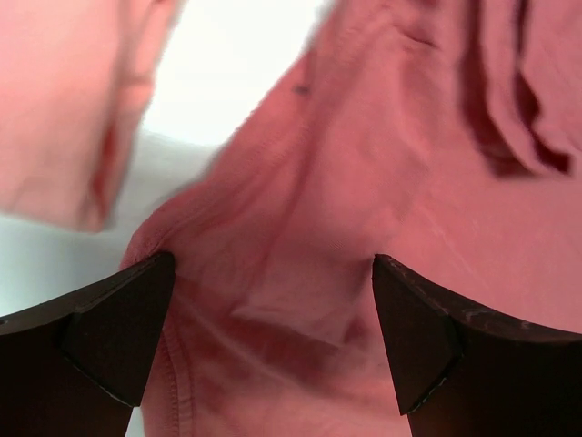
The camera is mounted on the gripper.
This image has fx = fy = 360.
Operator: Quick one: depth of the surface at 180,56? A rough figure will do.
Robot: Roughly 15 cm.
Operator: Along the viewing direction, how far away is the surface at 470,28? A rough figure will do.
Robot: Roughly 16 cm.
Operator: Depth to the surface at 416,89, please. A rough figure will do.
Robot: Roughly 16 cm.
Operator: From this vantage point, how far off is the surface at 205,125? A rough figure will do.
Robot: Roughly 15 cm.
